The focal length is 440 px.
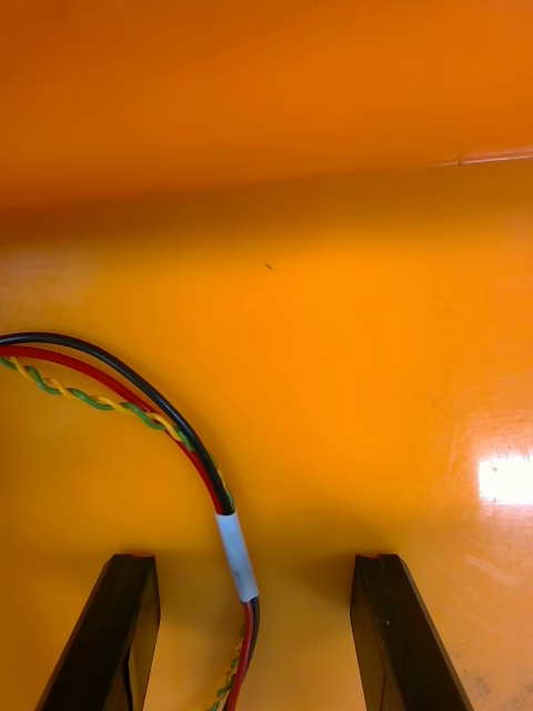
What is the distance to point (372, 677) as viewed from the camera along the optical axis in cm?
8.5

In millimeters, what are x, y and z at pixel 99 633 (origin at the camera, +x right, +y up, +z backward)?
(-29, -51, -79)

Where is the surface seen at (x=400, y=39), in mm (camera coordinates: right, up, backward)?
(22, 50, -68)

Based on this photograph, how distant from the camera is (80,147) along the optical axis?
73 mm

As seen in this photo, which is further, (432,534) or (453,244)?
(432,534)

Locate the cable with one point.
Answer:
[179, 434]

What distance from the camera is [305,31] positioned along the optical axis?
2.67 inches

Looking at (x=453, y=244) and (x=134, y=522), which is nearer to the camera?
(x=453, y=244)

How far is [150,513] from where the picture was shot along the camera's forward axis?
0.096 meters

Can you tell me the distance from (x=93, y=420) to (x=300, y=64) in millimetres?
74

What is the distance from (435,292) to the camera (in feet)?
0.258

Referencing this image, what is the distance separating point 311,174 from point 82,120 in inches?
1.54

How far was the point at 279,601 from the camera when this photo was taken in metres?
0.104

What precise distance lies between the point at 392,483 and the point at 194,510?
0.140ft

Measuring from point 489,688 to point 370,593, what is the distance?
0.192ft

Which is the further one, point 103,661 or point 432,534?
point 432,534

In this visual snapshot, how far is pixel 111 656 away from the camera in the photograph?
0.244 feet

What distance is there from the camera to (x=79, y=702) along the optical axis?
67mm
